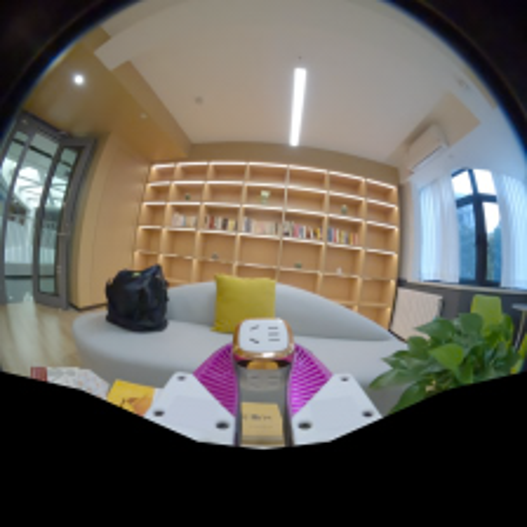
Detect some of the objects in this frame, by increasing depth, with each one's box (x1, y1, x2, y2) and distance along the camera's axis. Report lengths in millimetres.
- yellow book: [106, 379, 155, 416]; 344 mm
- book: [240, 402, 285, 447]; 360 mm
- black bag: [106, 266, 169, 332]; 875 mm
- gray sofa: [73, 282, 407, 414]; 1158 mm
- yellow pillow: [212, 275, 275, 334]; 1238 mm
- wooden bookshelf: [134, 160, 400, 327]; 2739 mm

